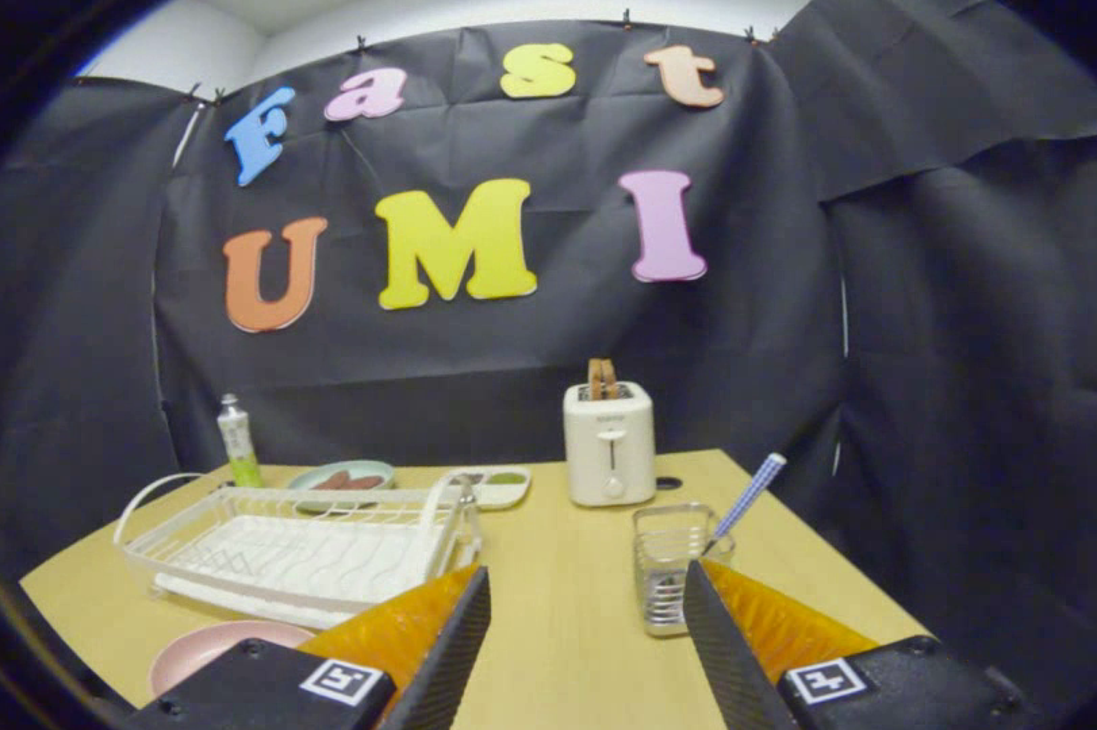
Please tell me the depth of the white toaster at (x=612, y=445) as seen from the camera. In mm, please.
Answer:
~589 millimetres
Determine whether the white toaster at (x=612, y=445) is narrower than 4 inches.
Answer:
no
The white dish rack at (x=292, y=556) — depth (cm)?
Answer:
~40.8 centimetres
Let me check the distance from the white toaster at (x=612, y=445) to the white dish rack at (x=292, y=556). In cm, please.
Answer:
~46.0 centimetres
